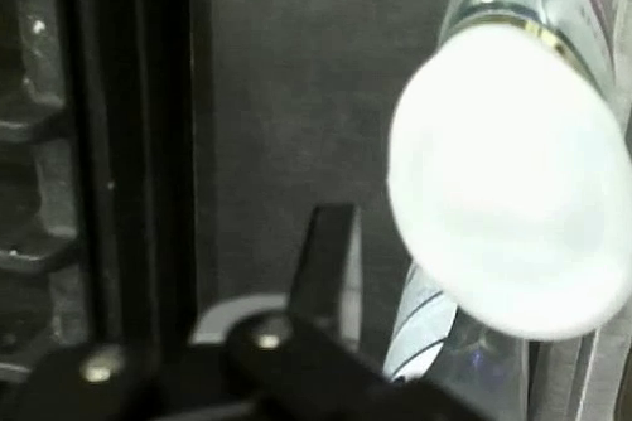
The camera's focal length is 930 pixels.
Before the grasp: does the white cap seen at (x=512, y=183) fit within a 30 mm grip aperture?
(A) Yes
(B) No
(B) No
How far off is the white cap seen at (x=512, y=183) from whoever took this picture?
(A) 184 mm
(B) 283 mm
(A) 184 mm
